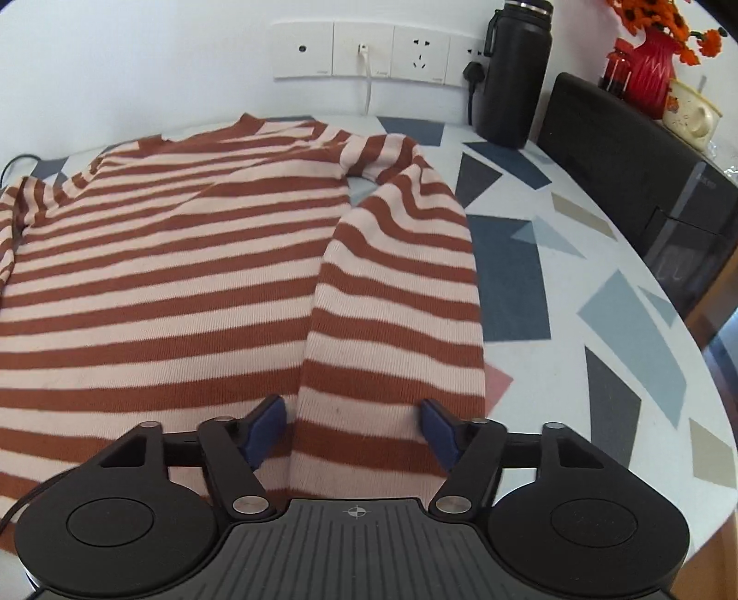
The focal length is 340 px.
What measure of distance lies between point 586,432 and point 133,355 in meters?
0.277

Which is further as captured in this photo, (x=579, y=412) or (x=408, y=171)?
(x=408, y=171)

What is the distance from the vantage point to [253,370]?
180 millimetres

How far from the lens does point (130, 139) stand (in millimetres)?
441

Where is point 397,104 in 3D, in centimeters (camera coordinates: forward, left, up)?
(46.6, -7.2, 34.0)

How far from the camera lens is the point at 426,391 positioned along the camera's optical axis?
0.172 metres

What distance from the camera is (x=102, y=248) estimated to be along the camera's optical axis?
0.243 metres

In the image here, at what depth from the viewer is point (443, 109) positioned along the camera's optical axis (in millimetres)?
473

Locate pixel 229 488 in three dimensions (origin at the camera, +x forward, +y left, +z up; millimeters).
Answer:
(62, 25, -34)

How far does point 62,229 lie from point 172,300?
0.707ft

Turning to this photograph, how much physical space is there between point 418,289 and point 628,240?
1.090 ft

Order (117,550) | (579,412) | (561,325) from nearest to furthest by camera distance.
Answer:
(117,550) → (579,412) → (561,325)

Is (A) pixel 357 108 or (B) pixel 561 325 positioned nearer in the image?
(B) pixel 561 325

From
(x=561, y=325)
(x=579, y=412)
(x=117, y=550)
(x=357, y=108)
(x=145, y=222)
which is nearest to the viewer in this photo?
(x=117, y=550)

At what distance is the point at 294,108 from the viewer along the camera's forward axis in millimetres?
458

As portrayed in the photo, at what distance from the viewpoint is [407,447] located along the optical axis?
0.509 ft

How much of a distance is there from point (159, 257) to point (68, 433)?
148 mm

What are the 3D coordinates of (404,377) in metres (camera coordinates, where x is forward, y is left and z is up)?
(0.176, -0.027, -0.029)

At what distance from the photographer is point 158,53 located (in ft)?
1.136

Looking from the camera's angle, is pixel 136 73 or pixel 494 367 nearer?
pixel 494 367

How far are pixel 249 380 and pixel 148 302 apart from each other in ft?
0.327

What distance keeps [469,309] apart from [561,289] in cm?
9.9

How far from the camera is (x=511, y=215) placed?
0.996 ft
